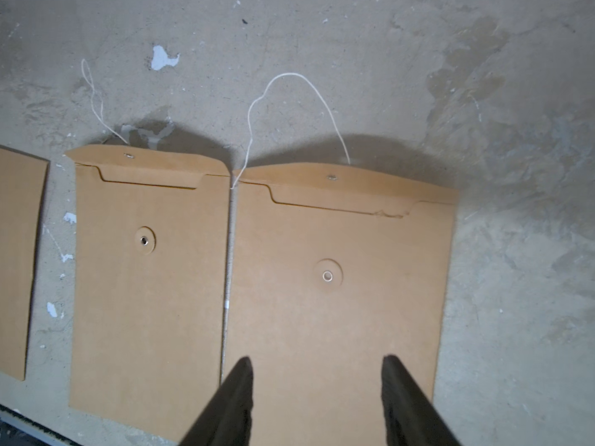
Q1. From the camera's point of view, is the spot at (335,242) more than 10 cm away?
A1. Yes.

